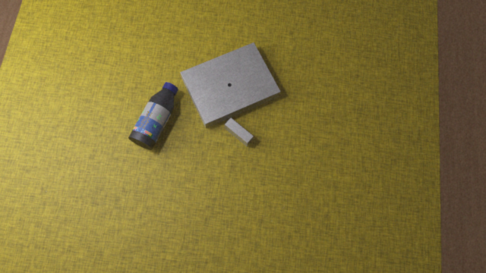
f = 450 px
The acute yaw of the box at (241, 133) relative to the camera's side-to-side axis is 40 degrees.
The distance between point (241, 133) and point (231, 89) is 9.5 centimeters.
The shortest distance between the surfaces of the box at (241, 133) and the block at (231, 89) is 0.8 centimeters.
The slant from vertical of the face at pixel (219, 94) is 90 degrees.
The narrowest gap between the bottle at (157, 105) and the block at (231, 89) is 1.9 centimeters.
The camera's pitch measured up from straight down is 18 degrees.
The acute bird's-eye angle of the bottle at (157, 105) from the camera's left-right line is 66 degrees.
